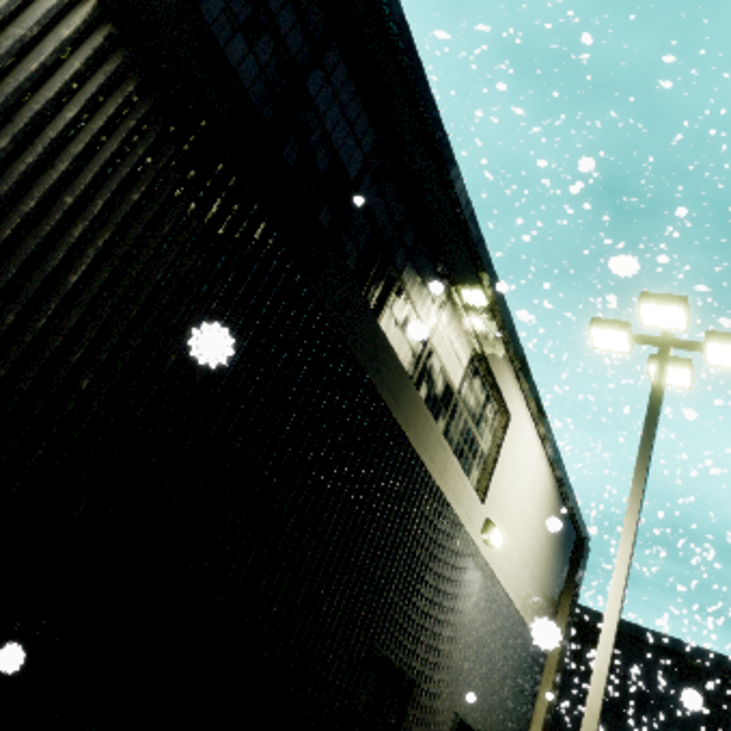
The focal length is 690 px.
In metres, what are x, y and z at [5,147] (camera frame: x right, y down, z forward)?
(-1.90, -1.14, 3.34)

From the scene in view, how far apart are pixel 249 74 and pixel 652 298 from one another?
853 cm

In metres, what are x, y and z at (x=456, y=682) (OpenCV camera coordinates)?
(1.20, 4.31, 10.60)

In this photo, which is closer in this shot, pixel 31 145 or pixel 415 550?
pixel 31 145

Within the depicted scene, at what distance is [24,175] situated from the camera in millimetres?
3473

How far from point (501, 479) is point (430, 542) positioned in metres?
2.50

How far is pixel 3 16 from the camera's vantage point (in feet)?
10.4

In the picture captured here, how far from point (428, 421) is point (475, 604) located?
3727mm

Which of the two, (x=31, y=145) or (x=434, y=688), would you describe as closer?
(x=31, y=145)

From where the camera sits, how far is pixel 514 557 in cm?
1230

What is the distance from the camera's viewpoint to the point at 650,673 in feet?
160

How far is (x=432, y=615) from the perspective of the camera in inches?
374

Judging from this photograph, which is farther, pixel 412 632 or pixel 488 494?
pixel 488 494

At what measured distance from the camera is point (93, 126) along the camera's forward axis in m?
3.78

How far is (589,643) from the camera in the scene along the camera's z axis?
5066 centimetres

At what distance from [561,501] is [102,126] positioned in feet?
41.7

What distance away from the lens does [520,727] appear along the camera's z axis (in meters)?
13.9

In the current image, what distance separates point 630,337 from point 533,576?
4.64 meters

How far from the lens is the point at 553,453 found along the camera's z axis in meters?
13.2

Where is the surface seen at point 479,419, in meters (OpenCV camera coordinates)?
(1.62, 0.70, 10.48)

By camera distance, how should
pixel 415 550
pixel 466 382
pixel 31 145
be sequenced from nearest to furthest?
pixel 31 145
pixel 415 550
pixel 466 382

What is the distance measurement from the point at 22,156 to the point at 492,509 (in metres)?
9.03

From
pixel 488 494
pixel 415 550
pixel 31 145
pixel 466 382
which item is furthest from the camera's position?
pixel 488 494
